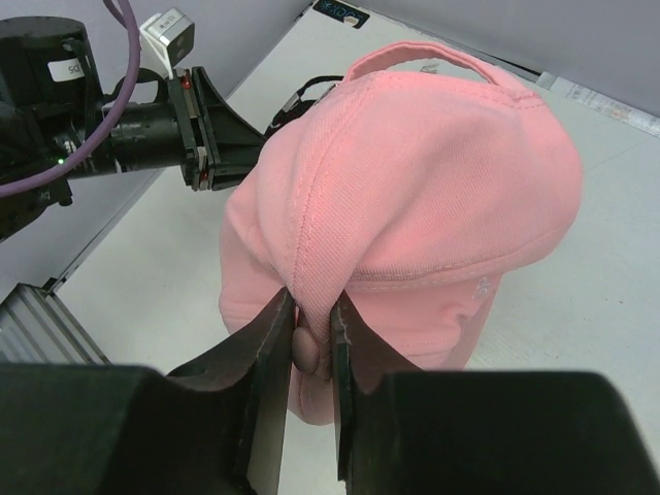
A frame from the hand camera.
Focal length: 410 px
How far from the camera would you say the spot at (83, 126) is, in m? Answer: 0.320 m from the camera.
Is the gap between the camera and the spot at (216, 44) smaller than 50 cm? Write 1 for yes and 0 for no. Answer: 0
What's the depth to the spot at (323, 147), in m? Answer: That's 0.132 m.
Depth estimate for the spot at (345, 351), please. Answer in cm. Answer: Somewhere near 8.9 cm.
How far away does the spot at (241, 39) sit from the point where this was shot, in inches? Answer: Roughly 27.9 in.
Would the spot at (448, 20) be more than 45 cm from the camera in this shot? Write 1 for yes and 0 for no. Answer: 1
